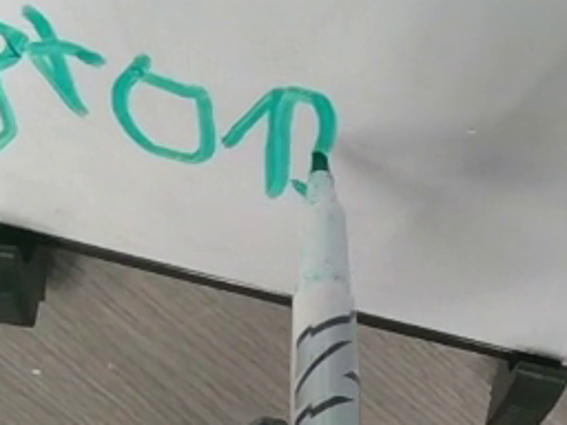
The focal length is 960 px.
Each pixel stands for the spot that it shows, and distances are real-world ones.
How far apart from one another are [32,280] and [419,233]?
11.4 centimetres

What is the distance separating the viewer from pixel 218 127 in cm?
18.8

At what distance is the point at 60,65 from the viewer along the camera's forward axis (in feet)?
0.608

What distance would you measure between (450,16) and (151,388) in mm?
178

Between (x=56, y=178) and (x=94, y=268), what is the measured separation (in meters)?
0.064

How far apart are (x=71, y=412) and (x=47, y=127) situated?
0.120 meters

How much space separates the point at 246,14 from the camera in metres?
0.158

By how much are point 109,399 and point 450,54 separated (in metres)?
0.180

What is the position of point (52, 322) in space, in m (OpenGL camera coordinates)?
(-0.069, -0.033, -0.290)

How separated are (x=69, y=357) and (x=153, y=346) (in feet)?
0.088

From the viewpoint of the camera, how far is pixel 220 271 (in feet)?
0.801

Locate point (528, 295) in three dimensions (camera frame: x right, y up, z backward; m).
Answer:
(0.055, -0.019, -0.211)

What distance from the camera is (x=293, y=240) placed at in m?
0.219

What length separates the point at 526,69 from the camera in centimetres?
15.0

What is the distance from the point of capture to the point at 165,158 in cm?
20.4

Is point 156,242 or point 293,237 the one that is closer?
point 293,237

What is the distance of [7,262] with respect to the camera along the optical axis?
0.813ft

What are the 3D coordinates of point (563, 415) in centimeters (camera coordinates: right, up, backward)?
(8.1, -5.9, -26.8)

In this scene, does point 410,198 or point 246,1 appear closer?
point 246,1

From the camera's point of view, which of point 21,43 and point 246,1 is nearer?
point 246,1

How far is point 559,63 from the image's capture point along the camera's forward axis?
14.6 centimetres

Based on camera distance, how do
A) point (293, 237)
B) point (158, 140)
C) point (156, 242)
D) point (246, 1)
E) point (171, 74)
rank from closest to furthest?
1. point (246, 1)
2. point (171, 74)
3. point (158, 140)
4. point (293, 237)
5. point (156, 242)

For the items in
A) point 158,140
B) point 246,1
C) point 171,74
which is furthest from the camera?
point 158,140
